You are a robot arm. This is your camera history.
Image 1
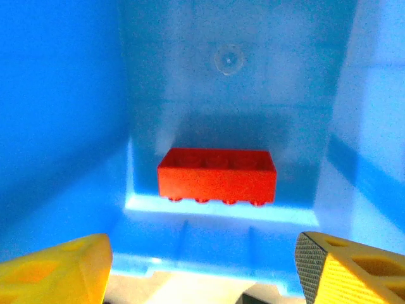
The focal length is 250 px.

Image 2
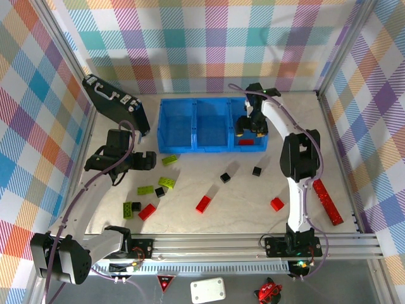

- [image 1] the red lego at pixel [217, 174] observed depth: 13.2 centimetres
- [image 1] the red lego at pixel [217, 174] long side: 6.4 centimetres
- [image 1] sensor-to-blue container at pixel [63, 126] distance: 10.4 centimetres
